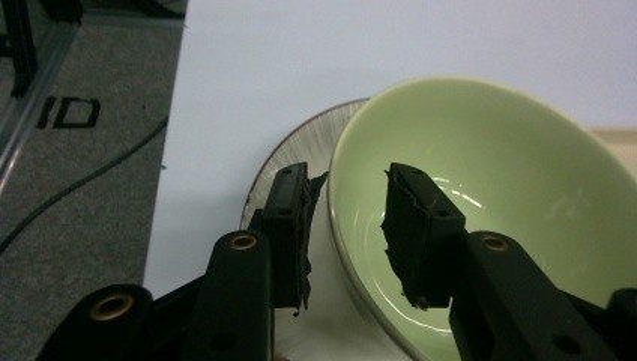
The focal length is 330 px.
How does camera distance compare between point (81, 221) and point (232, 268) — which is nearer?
point (232, 268)

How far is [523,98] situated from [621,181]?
0.158 ft

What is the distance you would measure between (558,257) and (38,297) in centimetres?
91.4

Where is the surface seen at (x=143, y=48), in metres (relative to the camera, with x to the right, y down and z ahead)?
(-0.586, -0.442, 1.084)

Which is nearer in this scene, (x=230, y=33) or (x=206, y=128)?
(x=206, y=128)

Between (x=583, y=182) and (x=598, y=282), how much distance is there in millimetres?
40

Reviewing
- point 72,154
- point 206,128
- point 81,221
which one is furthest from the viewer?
point 72,154

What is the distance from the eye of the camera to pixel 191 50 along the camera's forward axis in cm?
22.8

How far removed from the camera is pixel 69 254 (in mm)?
737

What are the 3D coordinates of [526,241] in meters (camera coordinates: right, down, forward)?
(0.103, 0.030, 0.161)

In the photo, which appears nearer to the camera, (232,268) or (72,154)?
(232,268)

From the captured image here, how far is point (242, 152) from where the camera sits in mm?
192

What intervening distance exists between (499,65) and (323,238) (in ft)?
0.724

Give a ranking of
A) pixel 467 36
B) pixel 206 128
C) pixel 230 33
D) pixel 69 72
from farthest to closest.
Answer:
pixel 69 72 > pixel 467 36 > pixel 230 33 > pixel 206 128

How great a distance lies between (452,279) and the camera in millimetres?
79

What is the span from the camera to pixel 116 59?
3.426 ft

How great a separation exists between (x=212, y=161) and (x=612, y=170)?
0.611ft

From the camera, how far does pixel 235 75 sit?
22.1 centimetres

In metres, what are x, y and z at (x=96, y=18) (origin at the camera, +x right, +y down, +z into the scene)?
(-0.771, -0.563, 1.123)

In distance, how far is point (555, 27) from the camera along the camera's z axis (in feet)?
1.032

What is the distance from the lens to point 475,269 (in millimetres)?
66

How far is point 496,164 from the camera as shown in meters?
0.161

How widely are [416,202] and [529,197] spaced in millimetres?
106
